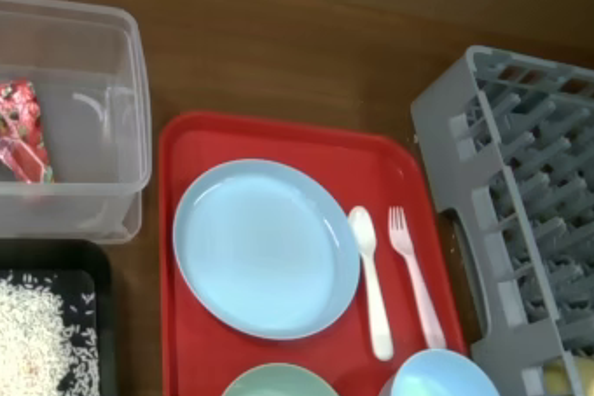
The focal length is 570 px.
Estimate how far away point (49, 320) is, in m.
0.46
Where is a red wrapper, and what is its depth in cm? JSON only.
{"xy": [4, 102], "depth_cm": 51.7}
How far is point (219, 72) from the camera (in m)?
0.63
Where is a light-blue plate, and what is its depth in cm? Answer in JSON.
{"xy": [264, 243], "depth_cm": 54.7}
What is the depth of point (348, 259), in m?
0.56
